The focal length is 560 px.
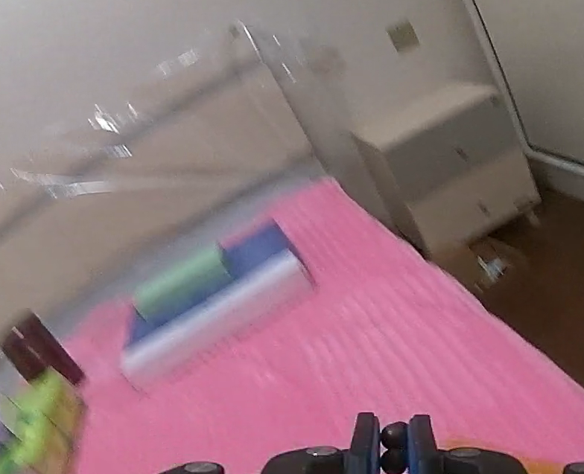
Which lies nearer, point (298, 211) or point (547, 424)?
point (547, 424)

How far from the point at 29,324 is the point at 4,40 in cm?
94.0

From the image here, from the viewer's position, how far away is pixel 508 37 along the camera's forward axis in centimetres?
155.9

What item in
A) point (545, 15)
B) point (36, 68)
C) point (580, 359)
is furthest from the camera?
point (36, 68)

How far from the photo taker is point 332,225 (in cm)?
104.6

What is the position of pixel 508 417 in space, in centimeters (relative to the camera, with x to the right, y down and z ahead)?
(19.2, 16.2, 45.5)

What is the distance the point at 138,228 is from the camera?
162.6cm

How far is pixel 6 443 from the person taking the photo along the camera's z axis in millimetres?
772

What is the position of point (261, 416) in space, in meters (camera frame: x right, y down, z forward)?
(-0.041, 0.216, 0.656)

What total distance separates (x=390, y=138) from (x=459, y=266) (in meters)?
0.40

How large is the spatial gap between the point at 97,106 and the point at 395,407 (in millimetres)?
1353

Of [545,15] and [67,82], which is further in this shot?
[67,82]

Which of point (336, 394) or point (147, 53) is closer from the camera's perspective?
point (336, 394)

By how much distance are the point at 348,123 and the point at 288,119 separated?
0.689 ft

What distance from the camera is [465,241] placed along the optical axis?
1.56 metres

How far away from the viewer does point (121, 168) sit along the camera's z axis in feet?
5.18

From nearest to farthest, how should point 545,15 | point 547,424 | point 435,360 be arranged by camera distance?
point 547,424 < point 435,360 < point 545,15

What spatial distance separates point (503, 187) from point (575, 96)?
34.5 centimetres

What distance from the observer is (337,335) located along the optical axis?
0.72 metres

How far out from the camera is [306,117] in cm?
166.3

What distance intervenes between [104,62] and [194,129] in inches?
13.82

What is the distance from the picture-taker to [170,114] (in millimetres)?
1567

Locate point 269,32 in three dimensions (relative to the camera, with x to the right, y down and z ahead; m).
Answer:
(-0.086, -0.614, 1.603)
